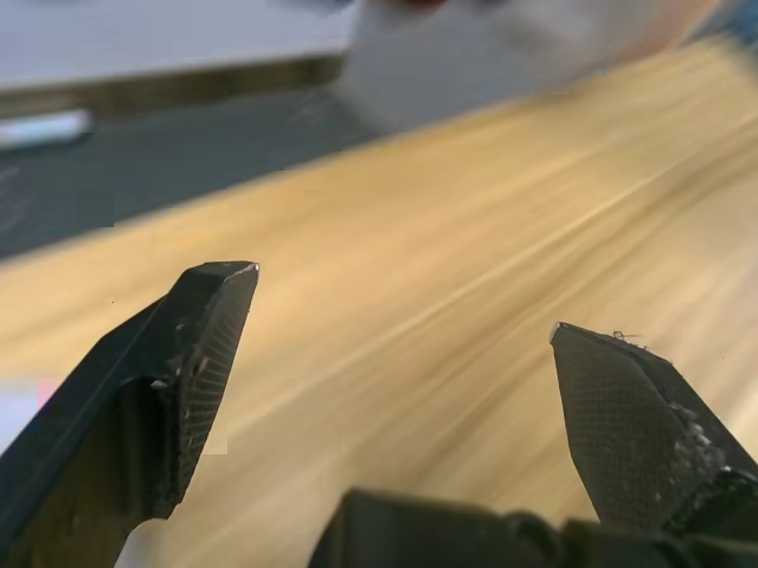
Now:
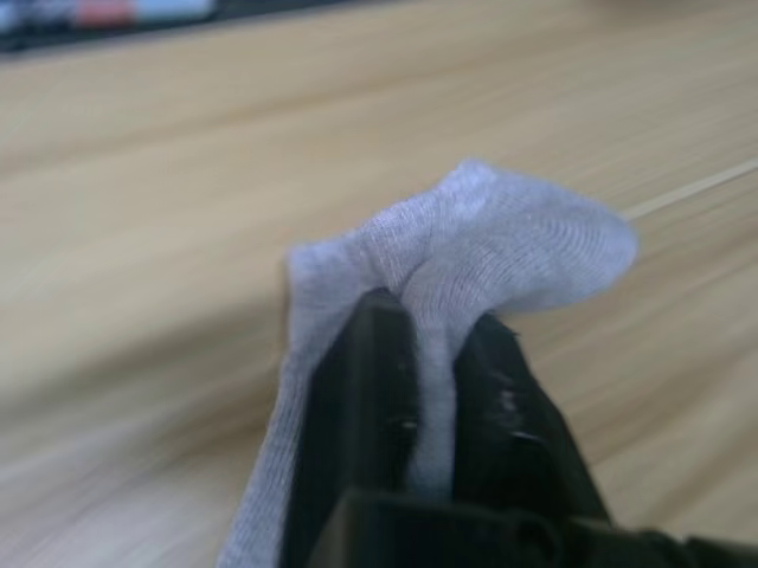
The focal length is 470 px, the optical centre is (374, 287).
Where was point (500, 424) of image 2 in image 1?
on the gripper
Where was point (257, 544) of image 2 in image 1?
out of view
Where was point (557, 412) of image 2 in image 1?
on the gripper
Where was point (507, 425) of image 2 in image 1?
on the gripper
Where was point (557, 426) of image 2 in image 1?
on the gripper
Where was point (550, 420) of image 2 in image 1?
on the gripper
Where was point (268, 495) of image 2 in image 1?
out of view
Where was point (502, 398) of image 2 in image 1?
on the gripper
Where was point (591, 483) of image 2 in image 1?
on the gripper
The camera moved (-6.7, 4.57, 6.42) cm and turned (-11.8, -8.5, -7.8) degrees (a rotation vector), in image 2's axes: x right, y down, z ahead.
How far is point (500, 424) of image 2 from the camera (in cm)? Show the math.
Match in image 1: it moves with the camera, so can't triangulate
Depth by eye ≈ 6.2 cm
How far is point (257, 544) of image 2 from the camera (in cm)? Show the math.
Match in image 1: out of view, so can't triangulate
Depth by eye ≈ 7.3 cm
